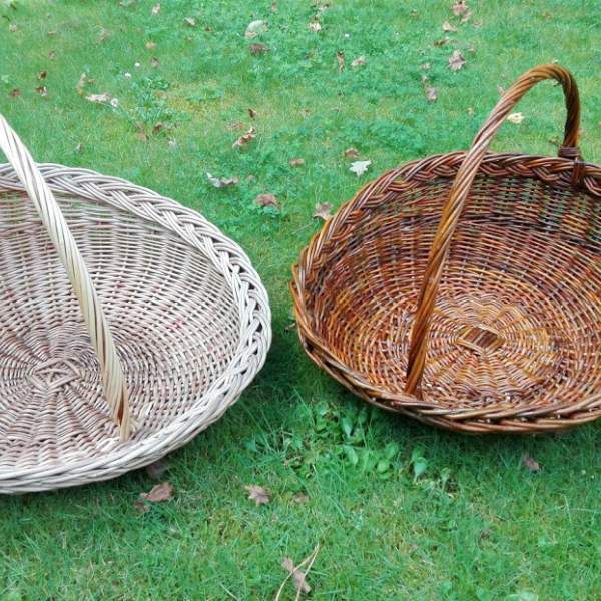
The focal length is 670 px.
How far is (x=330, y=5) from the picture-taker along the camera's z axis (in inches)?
165

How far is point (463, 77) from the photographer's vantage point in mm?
3443

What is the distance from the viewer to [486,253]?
2.35m

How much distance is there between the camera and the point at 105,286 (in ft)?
7.37

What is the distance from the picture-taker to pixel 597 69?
3471 mm

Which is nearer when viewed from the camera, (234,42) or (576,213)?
(576,213)

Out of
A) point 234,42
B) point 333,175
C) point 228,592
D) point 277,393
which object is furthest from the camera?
point 234,42

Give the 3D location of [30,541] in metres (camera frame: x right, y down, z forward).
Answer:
(-0.64, 0.57, 1.59)

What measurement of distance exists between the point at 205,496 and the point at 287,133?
1884 mm

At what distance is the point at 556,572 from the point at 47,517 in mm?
1209

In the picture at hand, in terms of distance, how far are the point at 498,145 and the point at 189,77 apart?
5.40 ft

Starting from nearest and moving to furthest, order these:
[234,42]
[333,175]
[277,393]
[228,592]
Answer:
1. [228,592]
2. [277,393]
3. [333,175]
4. [234,42]

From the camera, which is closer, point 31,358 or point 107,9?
point 31,358

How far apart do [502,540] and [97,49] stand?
338cm

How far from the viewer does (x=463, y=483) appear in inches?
66.5

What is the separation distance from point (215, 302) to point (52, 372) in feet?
1.76

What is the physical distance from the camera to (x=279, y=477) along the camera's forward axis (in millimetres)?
1730

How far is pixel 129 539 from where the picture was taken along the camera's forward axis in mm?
1600

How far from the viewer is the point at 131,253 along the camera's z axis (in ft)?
7.36

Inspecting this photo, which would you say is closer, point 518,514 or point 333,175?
point 518,514

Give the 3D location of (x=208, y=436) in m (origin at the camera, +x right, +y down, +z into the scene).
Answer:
(-0.25, 0.36, 1.79)

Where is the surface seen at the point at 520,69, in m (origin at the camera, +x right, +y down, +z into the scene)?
(1.16, -1.22, 3.53)

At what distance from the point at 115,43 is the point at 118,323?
2.33 metres
